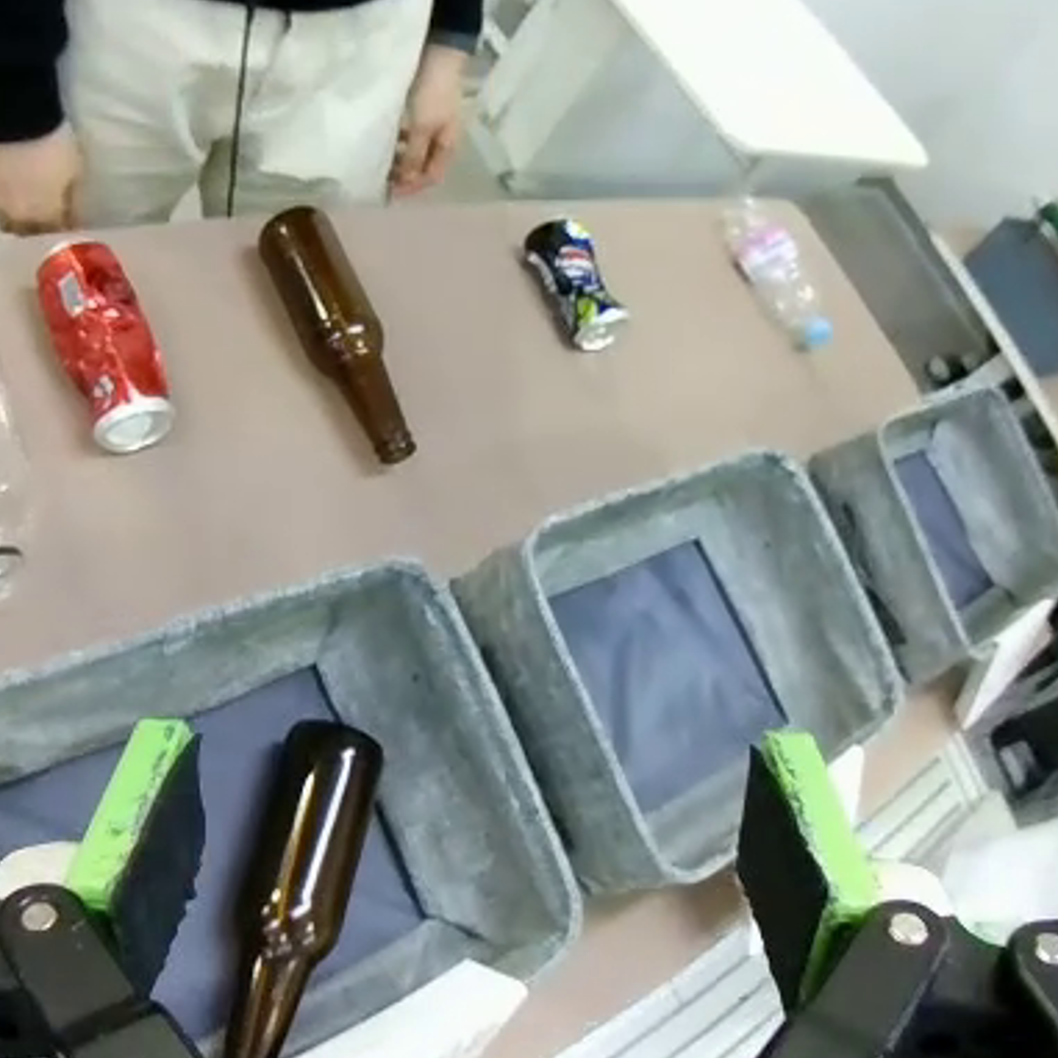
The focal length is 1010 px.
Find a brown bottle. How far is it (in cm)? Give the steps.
Position in the image: (334, 320)
Opposite edges: (309, 353), (376, 319)
Apparent size = sqrt((376 - 309)**2 + (353 - 319)**2) = 75 px
True size ~ 5.0 cm
Depth = focal length * true size / apparent size = 1010 * 5.0 / 75 = 67.3 cm
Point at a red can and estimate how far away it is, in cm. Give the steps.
Position in the image: (106, 348)
Opposite edges: (61, 364), (148, 326)
Apparent size = sqrt((148 - 61)**2 + (364 - 326)**2) = 95 px
True size ~ 5.7 cm
Depth = focal length * true size / apparent size = 1010 * 5.7 / 95 = 60.6 cm
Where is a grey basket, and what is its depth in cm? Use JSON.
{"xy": [687, 615], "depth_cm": 72.2}
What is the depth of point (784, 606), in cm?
73.1
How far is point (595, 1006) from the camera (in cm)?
55.4
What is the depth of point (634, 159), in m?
2.417
